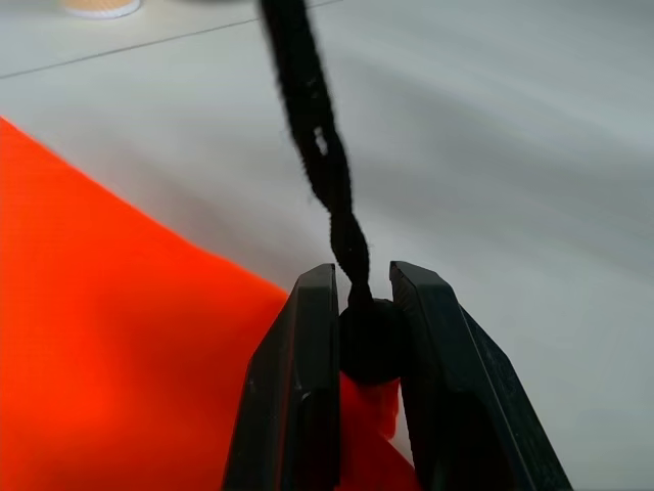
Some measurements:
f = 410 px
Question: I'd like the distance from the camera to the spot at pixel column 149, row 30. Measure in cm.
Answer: approx. 28.7 centimeters

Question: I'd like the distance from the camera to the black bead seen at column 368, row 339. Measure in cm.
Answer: approx. 7.8 centimeters

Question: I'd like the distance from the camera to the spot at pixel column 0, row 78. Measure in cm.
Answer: approx. 23.3 centimeters

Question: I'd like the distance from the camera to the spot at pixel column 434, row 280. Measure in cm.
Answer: approx. 8.1 centimeters

